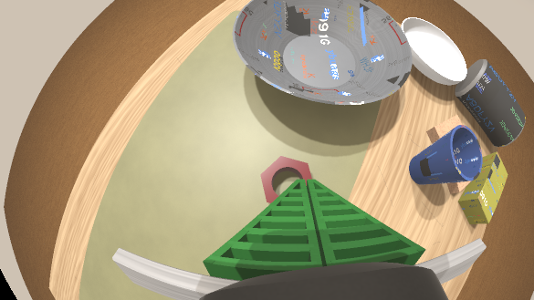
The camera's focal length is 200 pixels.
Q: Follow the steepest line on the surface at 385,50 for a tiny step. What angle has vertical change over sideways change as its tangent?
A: 48°
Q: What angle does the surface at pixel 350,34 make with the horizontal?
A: 45°
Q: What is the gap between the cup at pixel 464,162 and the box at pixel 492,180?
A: 5 cm
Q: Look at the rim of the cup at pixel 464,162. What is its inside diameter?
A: 4 cm
